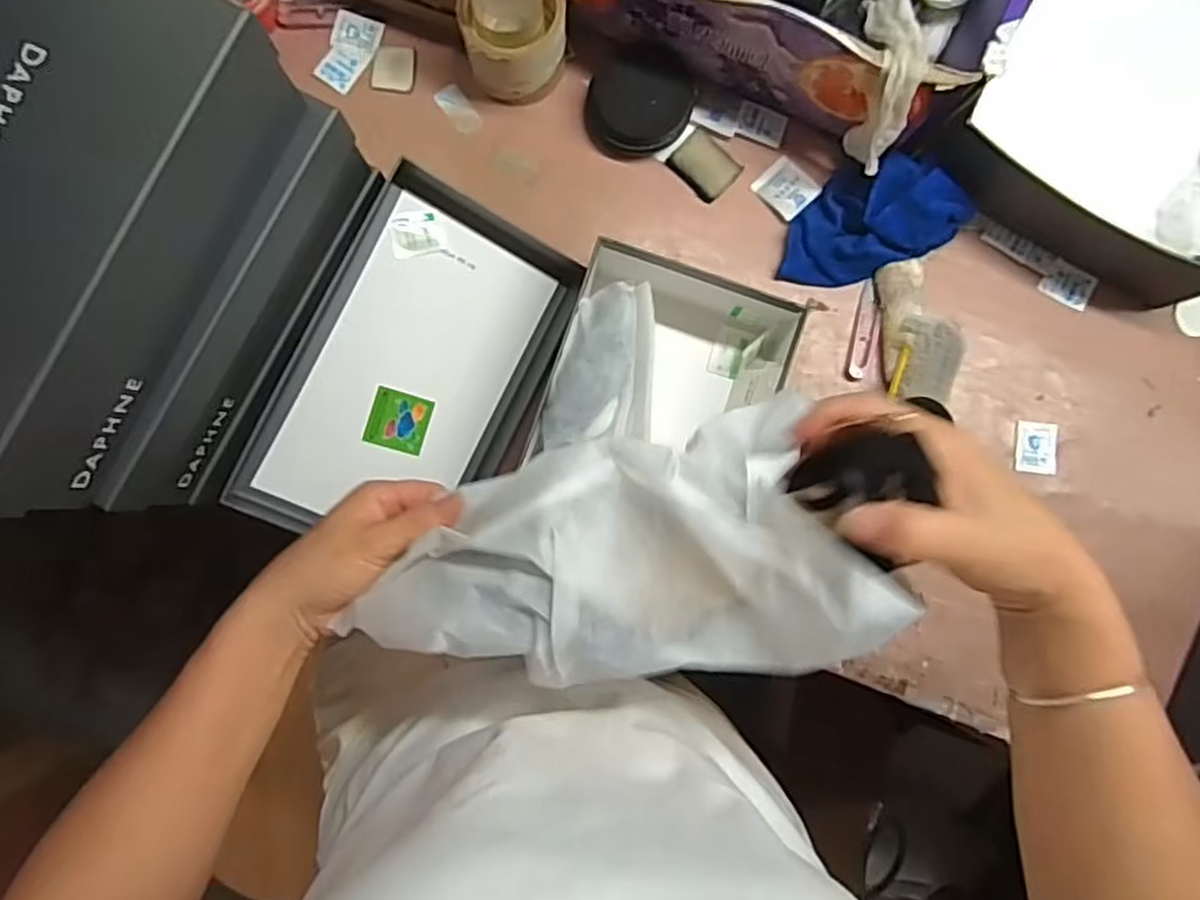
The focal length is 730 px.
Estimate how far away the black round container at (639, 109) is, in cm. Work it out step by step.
Opposite edges: (638, 43), (638, 160)
Real size ≈ 10.5 cm
Size in pixels = 160 - 43 = 117 px
Distance = focal length * real size / size in pixels = 730 * 10.5 / 117 = 65.5 cm
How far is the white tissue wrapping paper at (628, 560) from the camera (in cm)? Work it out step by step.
Opposite edges: (335, 631), (823, 518)
Real size ≈ 27.4 cm
Size in pixels = sqrt((823 - 335)^2 + (631 - 518)^2) = 501 px
Distance = focal length * real size / size in pixels = 730 * 27.4 / 501 = 39.9 cm
